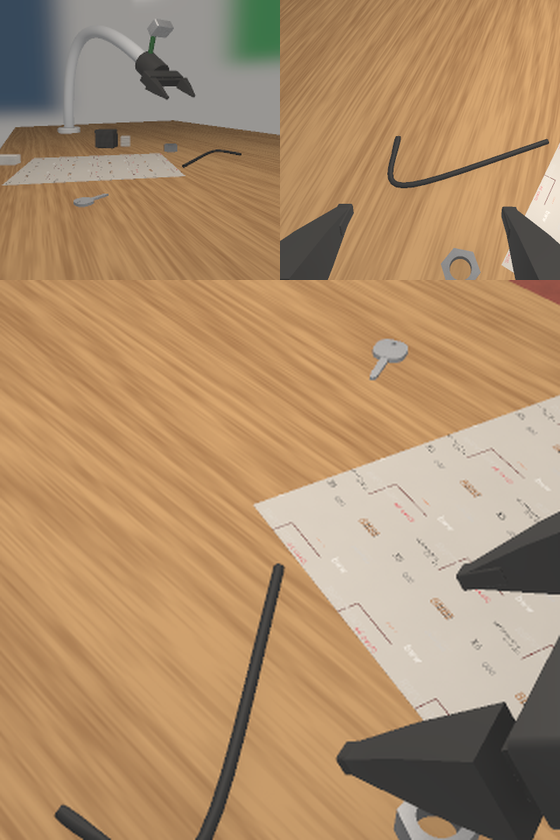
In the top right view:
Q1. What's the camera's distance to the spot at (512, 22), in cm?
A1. about 45 centimetres

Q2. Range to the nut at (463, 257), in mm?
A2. about 255 millimetres

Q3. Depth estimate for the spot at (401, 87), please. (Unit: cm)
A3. about 40 centimetres

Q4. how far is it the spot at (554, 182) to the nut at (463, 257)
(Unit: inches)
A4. about 5 inches

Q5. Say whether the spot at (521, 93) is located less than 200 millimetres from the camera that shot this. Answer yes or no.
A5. no

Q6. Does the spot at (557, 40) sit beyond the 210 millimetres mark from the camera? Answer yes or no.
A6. yes

